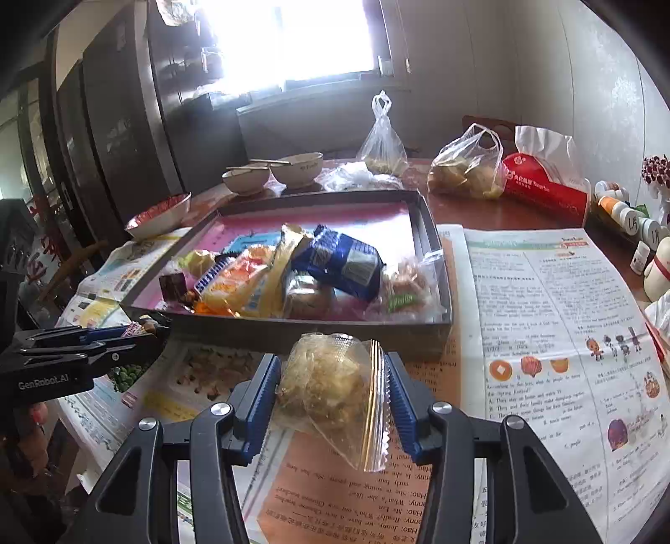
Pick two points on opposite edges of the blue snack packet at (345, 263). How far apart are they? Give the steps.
Actual size ≈ 5.5 cm
Edges: (307, 246), (379, 278)
Size in pixels = sqrt((379 - 307)^2 + (278 - 246)^2) = 79 px
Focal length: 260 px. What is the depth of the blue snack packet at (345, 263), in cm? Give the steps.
Distance from the camera = focal length * actual size / size in pixels = 260 * 5.5 / 79 = 18.1 cm
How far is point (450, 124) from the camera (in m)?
0.986
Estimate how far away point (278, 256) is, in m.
0.208
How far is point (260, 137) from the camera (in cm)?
121.0
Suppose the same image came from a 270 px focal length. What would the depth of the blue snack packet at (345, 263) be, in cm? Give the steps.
Distance from the camera = focal length * actual size / size in pixels = 270 * 5.5 / 79 = 18.8 cm
